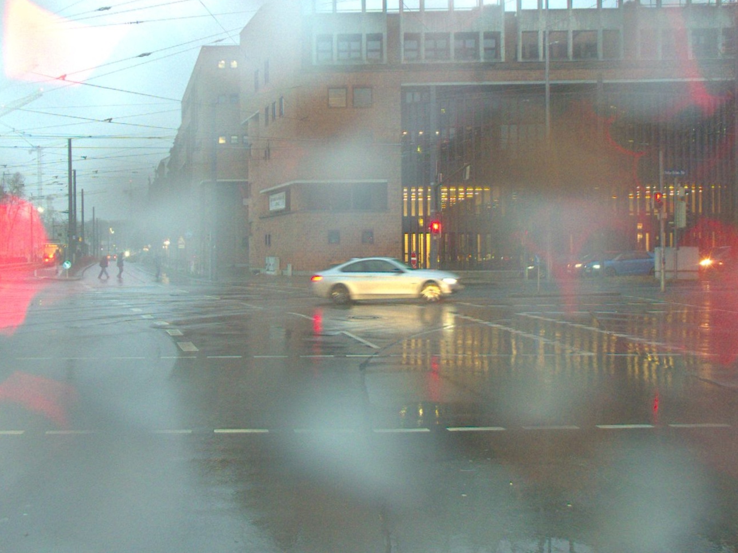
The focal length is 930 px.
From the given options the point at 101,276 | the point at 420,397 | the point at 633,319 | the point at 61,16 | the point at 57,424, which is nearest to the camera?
the point at 57,424

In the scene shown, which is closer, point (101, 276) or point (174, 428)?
point (174, 428)

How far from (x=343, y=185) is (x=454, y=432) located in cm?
6146

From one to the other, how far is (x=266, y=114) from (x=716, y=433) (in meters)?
69.6

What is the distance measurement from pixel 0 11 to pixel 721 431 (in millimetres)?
8800

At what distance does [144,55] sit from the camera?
20542mm

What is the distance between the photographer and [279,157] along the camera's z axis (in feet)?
232

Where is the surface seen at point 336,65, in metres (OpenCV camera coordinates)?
(-2.35, -14.55, 66.66)

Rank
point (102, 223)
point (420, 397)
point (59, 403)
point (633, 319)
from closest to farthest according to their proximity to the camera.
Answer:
1. point (59, 403)
2. point (420, 397)
3. point (633, 319)
4. point (102, 223)

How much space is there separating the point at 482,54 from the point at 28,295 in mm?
35065

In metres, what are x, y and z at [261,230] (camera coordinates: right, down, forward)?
(-9.01, -3.73, 77.47)

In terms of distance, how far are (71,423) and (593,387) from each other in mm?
36452

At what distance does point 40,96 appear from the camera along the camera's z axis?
432 inches

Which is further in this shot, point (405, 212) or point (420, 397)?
point (405, 212)

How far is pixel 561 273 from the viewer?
1684 inches

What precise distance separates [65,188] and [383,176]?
22645mm

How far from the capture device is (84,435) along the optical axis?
744cm

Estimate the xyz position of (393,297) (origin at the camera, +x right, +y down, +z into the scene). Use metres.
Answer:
(0.74, 0.58, 28.09)

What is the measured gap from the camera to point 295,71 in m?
66.2

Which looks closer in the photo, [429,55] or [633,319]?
[633,319]

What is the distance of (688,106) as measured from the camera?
4684 centimetres

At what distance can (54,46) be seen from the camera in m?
10.8

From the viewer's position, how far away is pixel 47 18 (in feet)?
35.6
